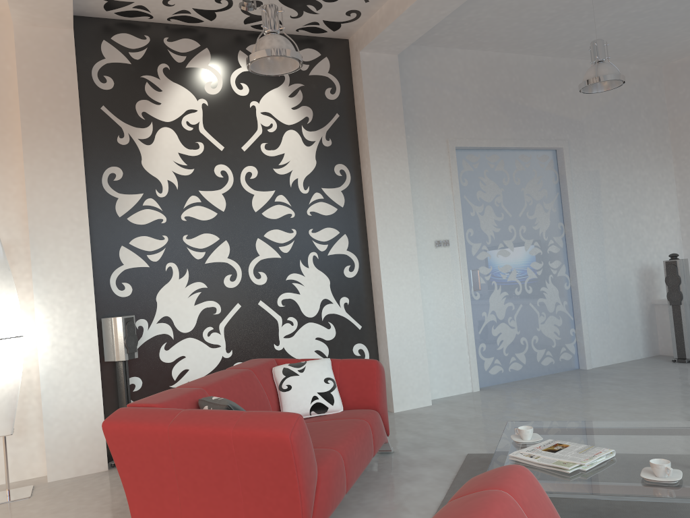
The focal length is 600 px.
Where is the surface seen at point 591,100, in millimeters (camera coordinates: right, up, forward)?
(2846, 1834, 6906)

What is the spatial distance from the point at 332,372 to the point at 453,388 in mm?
2306

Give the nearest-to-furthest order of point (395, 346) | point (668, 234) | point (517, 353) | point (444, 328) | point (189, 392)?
point (189, 392)
point (395, 346)
point (444, 328)
point (517, 353)
point (668, 234)

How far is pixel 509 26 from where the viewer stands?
5.74 m

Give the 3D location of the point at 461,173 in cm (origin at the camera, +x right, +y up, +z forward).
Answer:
(121, 89, 621)

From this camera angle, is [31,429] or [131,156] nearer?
[31,429]

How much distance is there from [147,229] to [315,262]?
1459mm

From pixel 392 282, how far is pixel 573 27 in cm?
313

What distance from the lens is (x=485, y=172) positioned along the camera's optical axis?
6.33 metres

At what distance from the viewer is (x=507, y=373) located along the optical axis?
6.27 metres

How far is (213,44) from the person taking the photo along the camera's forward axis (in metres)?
5.15

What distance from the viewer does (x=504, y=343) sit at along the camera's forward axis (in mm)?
6279

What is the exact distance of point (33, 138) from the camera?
14.3 feet

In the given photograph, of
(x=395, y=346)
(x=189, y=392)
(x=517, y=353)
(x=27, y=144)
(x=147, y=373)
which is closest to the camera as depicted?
(x=189, y=392)

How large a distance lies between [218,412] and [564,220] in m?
5.19

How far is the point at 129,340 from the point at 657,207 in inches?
244

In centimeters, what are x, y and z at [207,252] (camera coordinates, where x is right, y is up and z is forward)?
(-115, 5, 500)

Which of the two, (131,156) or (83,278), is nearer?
(83,278)

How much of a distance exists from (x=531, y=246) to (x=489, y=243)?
22.3 inches

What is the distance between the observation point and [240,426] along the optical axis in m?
2.52

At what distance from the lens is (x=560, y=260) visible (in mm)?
6672

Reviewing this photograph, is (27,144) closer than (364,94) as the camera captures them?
Yes

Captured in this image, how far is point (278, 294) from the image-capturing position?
5.22 m
